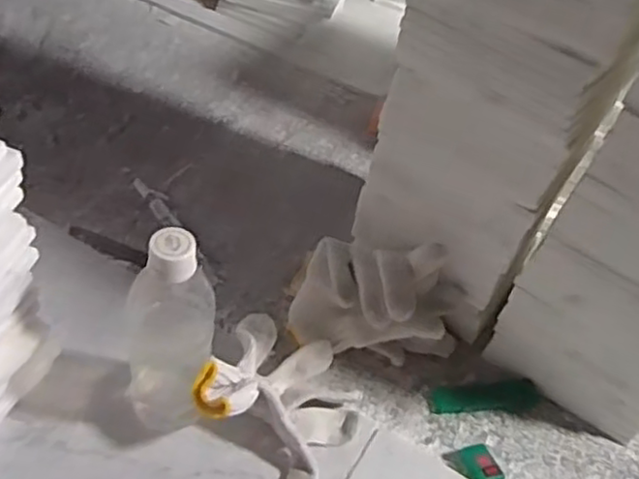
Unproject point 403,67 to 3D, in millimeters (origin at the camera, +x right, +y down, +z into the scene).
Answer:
(67, -139, 545)

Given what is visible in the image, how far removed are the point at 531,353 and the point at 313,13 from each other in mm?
617

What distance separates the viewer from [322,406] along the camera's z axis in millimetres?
603

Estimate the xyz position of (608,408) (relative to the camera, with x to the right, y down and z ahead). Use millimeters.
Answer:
(265, 155, 635)

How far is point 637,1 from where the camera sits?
43.1 centimetres

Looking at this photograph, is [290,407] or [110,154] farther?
[110,154]

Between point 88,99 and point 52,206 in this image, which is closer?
point 52,206

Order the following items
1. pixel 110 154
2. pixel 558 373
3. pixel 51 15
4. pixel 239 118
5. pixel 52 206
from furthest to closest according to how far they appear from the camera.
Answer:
pixel 51 15
pixel 239 118
pixel 110 154
pixel 52 206
pixel 558 373

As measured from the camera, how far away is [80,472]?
0.541 m

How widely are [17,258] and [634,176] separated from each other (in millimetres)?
442

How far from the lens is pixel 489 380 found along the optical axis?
66.7cm

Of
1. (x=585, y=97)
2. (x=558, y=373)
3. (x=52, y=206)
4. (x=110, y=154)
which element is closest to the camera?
(x=585, y=97)

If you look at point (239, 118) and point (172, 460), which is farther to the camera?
point (239, 118)

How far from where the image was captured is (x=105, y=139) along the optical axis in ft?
2.749

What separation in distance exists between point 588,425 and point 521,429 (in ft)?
0.247

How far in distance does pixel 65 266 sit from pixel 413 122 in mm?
369

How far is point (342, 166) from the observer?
856 millimetres

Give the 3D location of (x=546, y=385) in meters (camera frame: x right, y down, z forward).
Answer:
(0.217, 0.139, 0.660)

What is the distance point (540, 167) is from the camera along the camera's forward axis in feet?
1.708

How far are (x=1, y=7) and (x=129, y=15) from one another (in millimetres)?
190

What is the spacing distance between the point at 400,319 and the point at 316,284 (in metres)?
0.085

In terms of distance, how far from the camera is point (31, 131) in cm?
82.3

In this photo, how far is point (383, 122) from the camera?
589 mm
